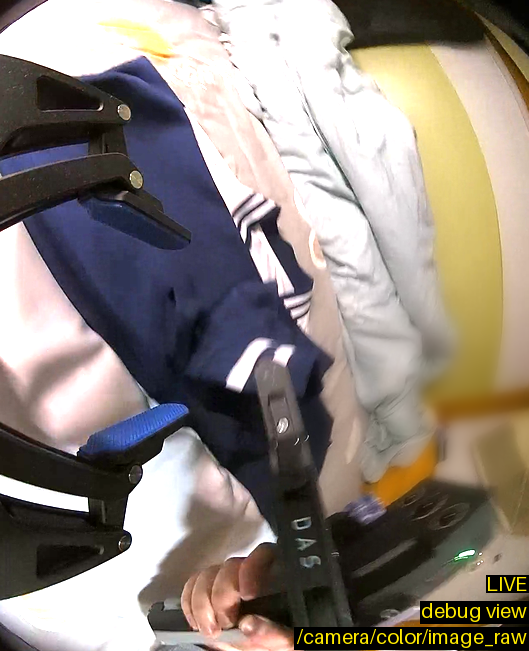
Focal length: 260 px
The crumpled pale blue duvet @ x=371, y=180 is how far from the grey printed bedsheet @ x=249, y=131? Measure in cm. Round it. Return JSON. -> {"value_cm": 22}
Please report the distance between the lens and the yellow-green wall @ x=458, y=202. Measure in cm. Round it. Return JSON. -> {"value_cm": 57}
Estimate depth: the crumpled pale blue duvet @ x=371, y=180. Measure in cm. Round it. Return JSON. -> {"value_cm": 37}
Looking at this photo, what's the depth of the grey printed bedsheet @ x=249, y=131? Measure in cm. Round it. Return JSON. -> {"value_cm": 33}
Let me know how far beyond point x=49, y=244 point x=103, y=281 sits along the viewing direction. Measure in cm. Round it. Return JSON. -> {"value_cm": 3}
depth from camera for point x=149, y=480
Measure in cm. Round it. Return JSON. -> {"value_cm": 12}
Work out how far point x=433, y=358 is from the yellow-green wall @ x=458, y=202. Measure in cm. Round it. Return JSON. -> {"value_cm": 54}
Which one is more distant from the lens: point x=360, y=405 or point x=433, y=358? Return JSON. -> {"value": "point x=433, y=358"}
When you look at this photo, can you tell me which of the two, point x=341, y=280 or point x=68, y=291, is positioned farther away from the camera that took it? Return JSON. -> {"value": "point x=341, y=280"}
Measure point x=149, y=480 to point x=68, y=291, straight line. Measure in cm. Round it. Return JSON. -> {"value_cm": 12}
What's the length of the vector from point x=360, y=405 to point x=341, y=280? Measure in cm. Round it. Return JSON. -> {"value_cm": 35}
